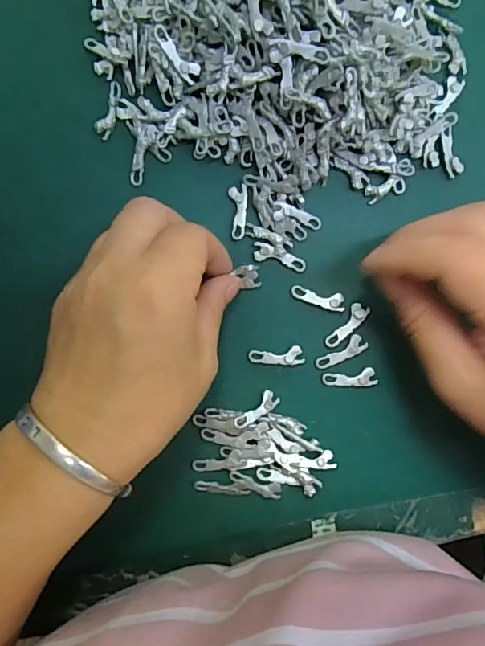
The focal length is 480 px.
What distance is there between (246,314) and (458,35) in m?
0.18

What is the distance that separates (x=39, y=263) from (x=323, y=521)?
0.662 feet

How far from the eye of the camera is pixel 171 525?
0.26 metres

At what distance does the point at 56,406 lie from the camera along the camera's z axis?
18.3 centimetres

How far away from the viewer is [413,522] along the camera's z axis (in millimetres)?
260

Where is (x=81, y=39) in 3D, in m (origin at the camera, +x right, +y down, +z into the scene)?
(-0.081, -0.142, 0.243)

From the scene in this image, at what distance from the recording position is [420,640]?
166mm

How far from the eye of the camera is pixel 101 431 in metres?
0.18

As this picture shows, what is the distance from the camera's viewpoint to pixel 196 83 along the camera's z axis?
0.24 meters

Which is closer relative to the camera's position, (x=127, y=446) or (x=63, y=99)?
(x=127, y=446)

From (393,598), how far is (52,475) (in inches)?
5.36

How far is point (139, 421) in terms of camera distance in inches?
7.18

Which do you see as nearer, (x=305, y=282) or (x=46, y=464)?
(x=46, y=464)

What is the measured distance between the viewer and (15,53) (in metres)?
0.24

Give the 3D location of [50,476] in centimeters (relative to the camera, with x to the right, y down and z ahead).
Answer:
(-7.0, 5.6, 17.5)

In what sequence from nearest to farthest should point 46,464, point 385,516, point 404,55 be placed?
point 46,464 → point 404,55 → point 385,516

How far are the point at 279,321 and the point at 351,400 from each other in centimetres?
5.7

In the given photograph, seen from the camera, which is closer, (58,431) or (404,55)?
(58,431)

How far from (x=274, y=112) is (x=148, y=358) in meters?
0.14

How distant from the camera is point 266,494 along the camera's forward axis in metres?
0.25

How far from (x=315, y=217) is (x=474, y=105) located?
10.3 centimetres

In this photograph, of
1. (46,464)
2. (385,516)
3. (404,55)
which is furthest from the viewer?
(385,516)

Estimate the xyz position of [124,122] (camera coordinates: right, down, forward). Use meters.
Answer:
(-0.061, -0.102, 0.246)
